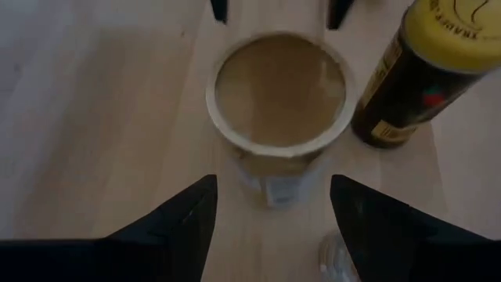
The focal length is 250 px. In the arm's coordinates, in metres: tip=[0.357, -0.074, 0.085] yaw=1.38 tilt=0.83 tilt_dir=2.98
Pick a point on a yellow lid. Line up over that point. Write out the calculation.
Yellow lid: at (452, 27)
Going straight down, the gripper lands at: (275, 187)
Error right in the picture ≈ 0.077 m
Error up in the picture ≈ 0.060 m
Picture right, in the arm's axes = (cos(yaw), sin(yaw)) = (cos(1.38), sin(1.38)) = (0.190, 0.982)
Picture up, in the arm's axes = (-sin(yaw), cos(yaw)) = (-0.982, 0.190)
Move = error right × picture right + error up × picture up = 0.077 × (0.190, 0.982) + 0.060 × (-0.982, 0.190) = (-0.044, 0.087) m
Target = tip + move = (0.357, -0.074) + (-0.044, 0.087) = (0.313, 0.013) m
Distance to move = √((-0.044)² + 0.087²) = 0.097 m
Lined up already (within 0.02 m)? 0.097 ≥ 0.02, so no
